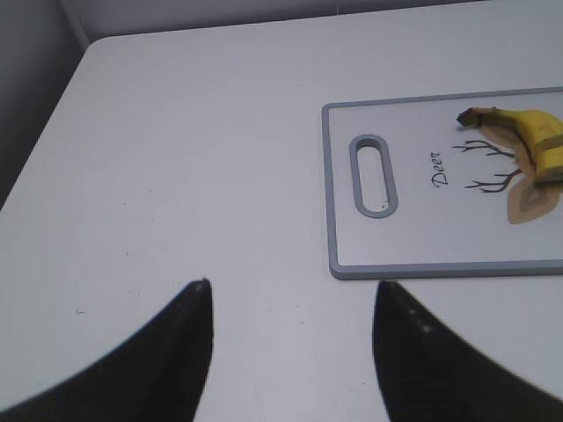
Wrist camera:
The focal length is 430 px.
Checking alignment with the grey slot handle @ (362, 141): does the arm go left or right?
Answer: right
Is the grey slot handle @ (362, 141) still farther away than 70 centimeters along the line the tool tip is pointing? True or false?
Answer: false
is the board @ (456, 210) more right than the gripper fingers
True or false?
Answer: true
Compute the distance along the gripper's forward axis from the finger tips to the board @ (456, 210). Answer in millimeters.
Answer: about 265 millimeters
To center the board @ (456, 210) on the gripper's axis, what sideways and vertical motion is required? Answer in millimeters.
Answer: 152 millimeters right and 77 millimeters down
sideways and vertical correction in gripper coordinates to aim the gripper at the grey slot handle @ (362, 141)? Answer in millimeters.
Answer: 80 millimeters right and 34 millimeters down
